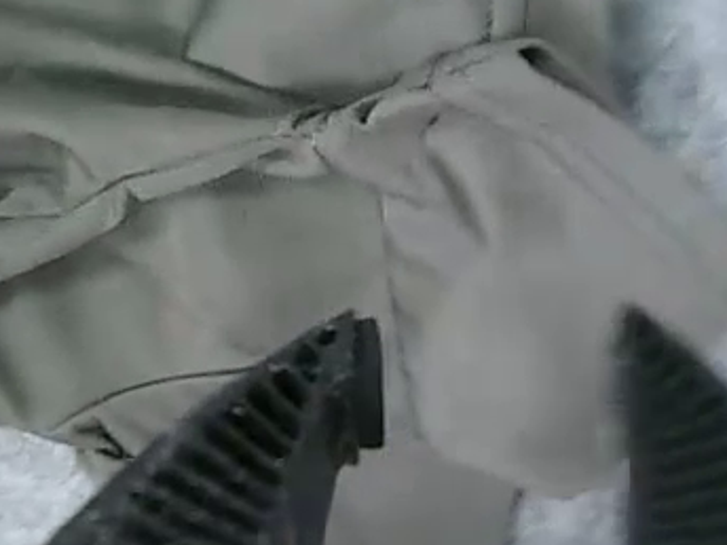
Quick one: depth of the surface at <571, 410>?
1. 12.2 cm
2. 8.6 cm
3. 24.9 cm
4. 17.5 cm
3
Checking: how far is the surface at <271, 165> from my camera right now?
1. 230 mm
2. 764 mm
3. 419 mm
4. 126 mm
1
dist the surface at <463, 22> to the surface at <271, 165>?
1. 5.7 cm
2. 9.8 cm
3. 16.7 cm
1
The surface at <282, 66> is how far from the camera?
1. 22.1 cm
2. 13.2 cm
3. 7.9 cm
1
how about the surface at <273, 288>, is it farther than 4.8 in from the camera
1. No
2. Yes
2
